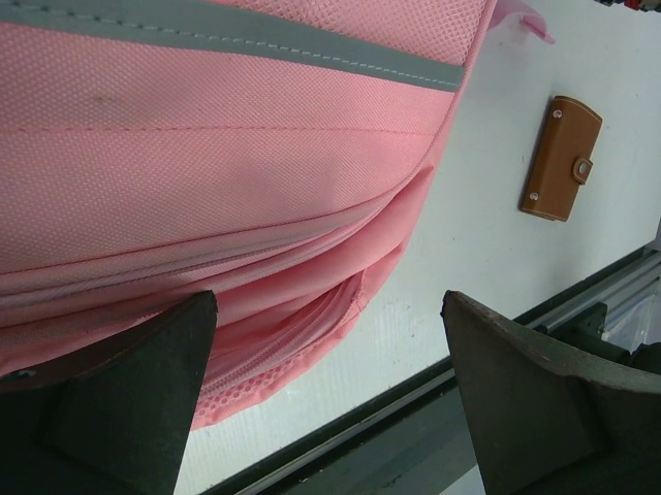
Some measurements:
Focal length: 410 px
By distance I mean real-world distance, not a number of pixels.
Measure the spot at pixel (x=104, y=307) to the spot at pixel (x=227, y=343), straight line. Answer: About 53 mm.
Which one is more in the foreground, the spot at pixel (x=234, y=306) or the spot at pixel (x=104, y=307)? Answer: The spot at pixel (x=104, y=307).
Looking at this photo, what's the depth of the spot at pixel (x=650, y=203)? Answer: About 551 mm.
Find the real distance, not the image one, between the spot at pixel (x=91, y=268) and the spot at pixel (x=234, y=306). Answer: About 56 mm.
Which object has the greater depth, the spot at pixel (x=227, y=343) or the spot at pixel (x=91, y=268)? Answer: The spot at pixel (x=227, y=343).
How far do you reckon the spot at pixel (x=156, y=219) is from the spot at pixel (x=28, y=147)? Answer: About 32 mm.
